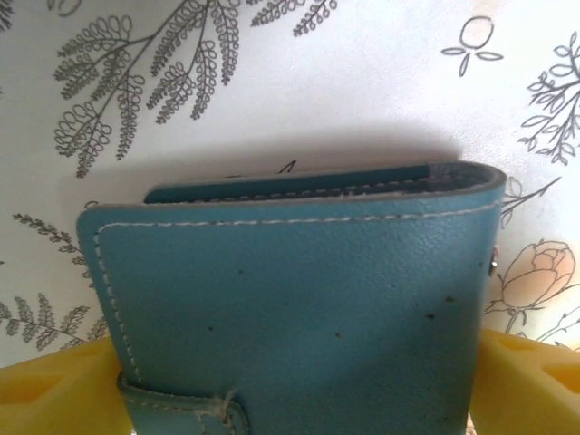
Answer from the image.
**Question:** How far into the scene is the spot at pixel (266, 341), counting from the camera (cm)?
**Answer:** 7 centimetres, roughly.

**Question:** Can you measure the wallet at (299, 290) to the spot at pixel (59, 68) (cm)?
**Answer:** Straight line: 6 centimetres.

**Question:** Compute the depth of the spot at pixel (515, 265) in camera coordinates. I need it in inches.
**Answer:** Estimated at 3 inches.

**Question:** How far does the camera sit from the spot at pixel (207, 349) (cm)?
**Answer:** It's roughly 7 centimetres from the lens.

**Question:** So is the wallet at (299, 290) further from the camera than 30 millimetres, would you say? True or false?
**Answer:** True

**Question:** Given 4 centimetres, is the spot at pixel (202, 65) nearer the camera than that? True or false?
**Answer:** False

